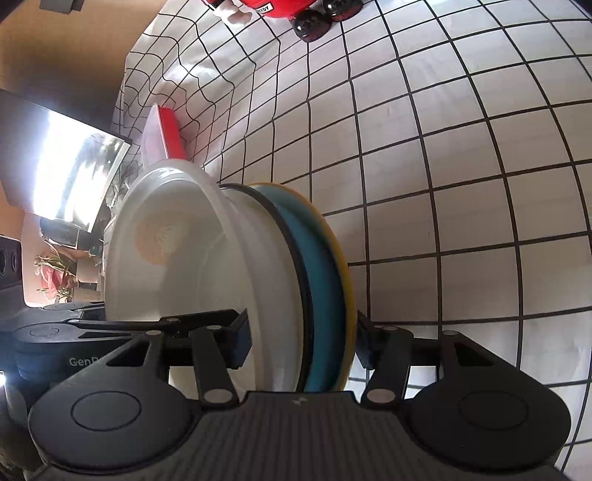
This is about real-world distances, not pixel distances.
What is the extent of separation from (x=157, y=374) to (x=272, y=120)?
0.884 ft

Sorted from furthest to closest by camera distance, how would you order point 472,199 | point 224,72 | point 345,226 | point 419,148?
point 224,72, point 345,226, point 419,148, point 472,199

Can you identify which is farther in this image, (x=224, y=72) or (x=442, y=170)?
(x=224, y=72)

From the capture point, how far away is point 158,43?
30.9 cm

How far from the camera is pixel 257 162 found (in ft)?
0.90

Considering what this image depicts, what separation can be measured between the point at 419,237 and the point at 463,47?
152mm

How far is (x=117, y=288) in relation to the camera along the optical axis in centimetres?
13.6

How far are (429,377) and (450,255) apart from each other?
6.9 centimetres

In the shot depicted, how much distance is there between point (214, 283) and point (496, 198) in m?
0.17

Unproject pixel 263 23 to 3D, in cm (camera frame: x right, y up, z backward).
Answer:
(-4.9, 30.2, -27.1)

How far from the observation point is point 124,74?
0.36 meters

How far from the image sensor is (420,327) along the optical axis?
145 millimetres

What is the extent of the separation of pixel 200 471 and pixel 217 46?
1.424 ft

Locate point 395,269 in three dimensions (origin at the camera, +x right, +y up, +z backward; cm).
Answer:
(5.9, -1.1, -16.3)

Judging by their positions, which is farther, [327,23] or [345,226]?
[327,23]

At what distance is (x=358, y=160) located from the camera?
191mm

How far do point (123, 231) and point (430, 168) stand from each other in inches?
7.31

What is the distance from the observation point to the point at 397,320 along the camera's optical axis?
156 mm

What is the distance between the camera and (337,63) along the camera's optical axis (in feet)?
0.72

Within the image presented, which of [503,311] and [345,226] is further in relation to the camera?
[345,226]

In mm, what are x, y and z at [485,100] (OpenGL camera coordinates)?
(118, 96, -127)

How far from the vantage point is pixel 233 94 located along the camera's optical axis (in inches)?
13.61

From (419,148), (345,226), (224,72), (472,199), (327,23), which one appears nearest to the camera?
(472,199)
